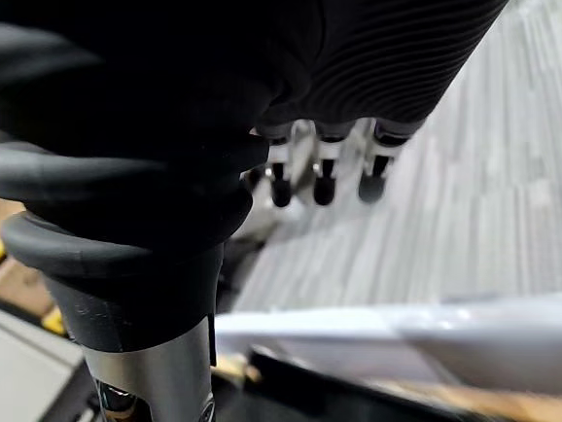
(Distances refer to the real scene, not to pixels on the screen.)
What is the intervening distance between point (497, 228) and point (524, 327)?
2.400 feet

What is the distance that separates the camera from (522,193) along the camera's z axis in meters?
0.744

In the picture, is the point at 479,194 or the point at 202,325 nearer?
the point at 202,325

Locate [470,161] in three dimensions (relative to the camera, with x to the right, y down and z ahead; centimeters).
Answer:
(59.1, -15.2, 92.7)

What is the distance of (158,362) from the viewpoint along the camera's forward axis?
0.245 ft

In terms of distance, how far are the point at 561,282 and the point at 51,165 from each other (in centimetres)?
79.7

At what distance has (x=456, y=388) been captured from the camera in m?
0.164

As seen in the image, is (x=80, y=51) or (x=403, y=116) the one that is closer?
(x=80, y=51)

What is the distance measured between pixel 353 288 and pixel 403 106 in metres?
0.915

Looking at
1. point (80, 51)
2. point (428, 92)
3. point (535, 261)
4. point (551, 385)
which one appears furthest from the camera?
point (535, 261)

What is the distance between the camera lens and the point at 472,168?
0.902m

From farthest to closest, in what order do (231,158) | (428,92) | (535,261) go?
(535,261) → (428,92) → (231,158)

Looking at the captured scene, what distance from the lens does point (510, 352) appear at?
0.142 metres

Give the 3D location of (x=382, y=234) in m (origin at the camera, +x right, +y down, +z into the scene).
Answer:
(0.348, 0.083, 1.000)

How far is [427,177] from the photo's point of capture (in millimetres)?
1025

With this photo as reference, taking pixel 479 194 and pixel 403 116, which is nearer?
pixel 403 116

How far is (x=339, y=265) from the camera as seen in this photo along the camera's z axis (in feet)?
3.464

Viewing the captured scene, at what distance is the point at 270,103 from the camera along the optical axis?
0.225 feet

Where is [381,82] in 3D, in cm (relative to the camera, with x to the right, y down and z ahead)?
(2.5, -3.2, 7.6)

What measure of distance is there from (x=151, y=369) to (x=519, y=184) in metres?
0.955

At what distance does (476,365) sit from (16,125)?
0.205 meters

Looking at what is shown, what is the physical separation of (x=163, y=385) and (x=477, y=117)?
125.0 centimetres

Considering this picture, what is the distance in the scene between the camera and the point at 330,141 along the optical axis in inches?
5.89
